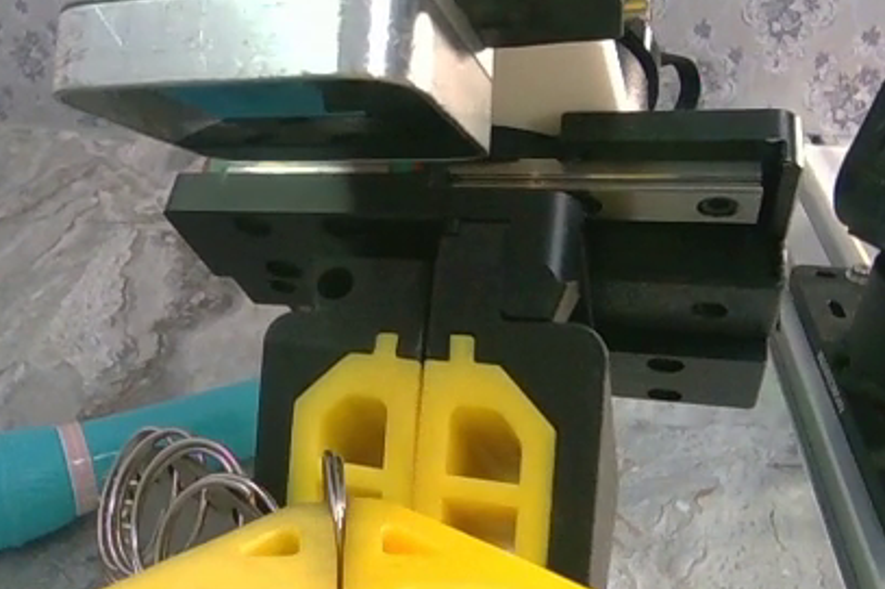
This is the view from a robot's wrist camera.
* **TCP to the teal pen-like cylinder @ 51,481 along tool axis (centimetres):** 18
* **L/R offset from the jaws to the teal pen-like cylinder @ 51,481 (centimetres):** left 11
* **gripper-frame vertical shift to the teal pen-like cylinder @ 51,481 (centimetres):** down 16
